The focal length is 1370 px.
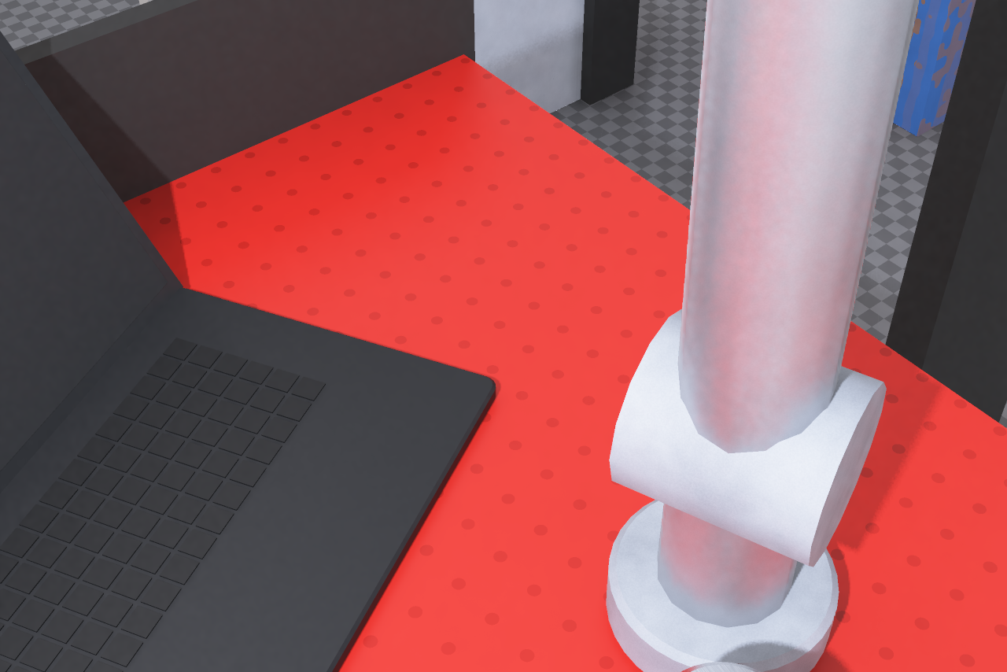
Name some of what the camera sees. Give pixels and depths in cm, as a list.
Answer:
- laptop [187, 443]: 83.9 cm

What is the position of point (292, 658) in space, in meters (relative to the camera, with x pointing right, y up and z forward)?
(-0.112, -0.171, 0.729)

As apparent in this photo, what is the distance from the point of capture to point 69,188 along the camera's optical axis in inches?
34.50

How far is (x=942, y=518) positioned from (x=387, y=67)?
0.578m

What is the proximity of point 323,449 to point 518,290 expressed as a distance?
198 millimetres

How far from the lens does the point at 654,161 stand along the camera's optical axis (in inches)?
102.88

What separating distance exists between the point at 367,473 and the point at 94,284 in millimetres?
224

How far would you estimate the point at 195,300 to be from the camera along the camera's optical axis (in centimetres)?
93.2

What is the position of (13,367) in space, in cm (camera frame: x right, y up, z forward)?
(-29.5, -1.9, 82.8)

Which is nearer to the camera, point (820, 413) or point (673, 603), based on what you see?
point (820, 413)

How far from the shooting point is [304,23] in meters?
1.047

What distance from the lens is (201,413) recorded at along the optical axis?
0.856 m

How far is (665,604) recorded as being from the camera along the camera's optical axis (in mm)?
725

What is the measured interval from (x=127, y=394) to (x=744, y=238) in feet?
1.577

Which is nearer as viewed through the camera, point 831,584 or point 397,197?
point 831,584

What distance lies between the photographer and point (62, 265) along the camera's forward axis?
865 mm

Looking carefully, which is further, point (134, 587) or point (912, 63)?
point (912, 63)

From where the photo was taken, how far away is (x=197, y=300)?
932mm
